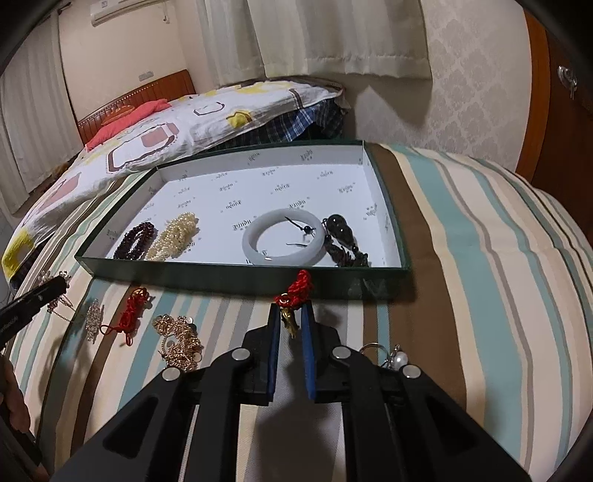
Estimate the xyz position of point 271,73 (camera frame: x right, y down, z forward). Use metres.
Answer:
(-0.089, -0.924, 0.885)

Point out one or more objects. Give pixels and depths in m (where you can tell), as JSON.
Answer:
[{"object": "white bangle", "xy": [284, 237]}, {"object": "pearl strand", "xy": [174, 234]}, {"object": "ring", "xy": [371, 349]}, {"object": "red knot charm", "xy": [297, 289], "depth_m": 0.107}, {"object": "shallow green box", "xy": [237, 276], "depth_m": 0.143}]

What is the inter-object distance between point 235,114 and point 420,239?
2.320ft

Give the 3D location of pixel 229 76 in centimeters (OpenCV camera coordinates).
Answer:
(-37.2, -111.1, 106.1)

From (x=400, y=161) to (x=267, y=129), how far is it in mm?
584

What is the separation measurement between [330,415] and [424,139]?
0.85 meters

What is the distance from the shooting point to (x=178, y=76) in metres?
1.74

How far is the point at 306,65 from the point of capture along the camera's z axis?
668 mm

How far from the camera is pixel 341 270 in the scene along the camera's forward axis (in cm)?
12.3

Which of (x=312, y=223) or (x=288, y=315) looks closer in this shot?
(x=288, y=315)

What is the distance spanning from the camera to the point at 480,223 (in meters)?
0.18

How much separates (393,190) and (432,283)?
124 millimetres

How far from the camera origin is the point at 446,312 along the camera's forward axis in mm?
126

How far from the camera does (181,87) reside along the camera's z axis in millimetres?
1828

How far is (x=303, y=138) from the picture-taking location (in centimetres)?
75.2

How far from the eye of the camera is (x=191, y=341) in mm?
136

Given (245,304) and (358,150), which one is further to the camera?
(358,150)

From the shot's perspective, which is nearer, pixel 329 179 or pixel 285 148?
pixel 329 179
